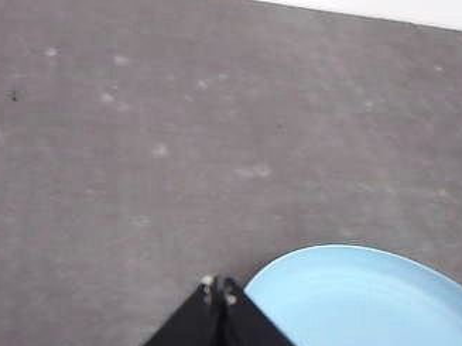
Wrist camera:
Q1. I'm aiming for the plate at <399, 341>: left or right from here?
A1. Right

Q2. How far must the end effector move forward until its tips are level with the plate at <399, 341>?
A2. 0.236 m

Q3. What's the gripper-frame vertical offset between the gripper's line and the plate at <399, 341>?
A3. 0.177 m down

